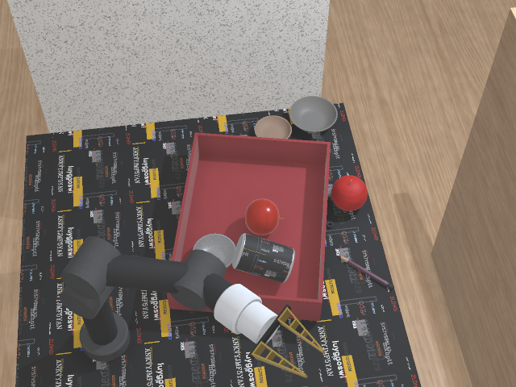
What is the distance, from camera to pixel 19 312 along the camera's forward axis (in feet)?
5.233

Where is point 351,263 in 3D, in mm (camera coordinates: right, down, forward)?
(193, 144, 1651)

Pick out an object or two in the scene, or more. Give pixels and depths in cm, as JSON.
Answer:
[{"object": "can", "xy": [264, 258], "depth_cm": 157.0}, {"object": "bowl", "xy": [313, 114], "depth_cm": 190.3}]

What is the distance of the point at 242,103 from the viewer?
2.270m

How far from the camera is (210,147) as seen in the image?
1.804 m

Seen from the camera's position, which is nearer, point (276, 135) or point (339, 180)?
point (339, 180)

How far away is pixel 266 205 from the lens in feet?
5.420

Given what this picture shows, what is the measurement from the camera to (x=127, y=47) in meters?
2.045

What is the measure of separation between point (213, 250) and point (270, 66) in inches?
27.12

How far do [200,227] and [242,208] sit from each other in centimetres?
10.2

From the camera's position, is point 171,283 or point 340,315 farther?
point 340,315

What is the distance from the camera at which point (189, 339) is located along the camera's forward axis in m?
1.559

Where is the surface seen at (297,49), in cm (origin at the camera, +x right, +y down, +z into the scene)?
(10.6, -38.3, 213.2)

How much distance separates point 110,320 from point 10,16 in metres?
2.172

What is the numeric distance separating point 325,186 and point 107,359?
0.563 metres

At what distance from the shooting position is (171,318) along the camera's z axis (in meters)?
1.586

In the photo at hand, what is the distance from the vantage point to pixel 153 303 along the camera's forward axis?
5.270ft

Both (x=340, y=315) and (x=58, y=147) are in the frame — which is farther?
(x=58, y=147)
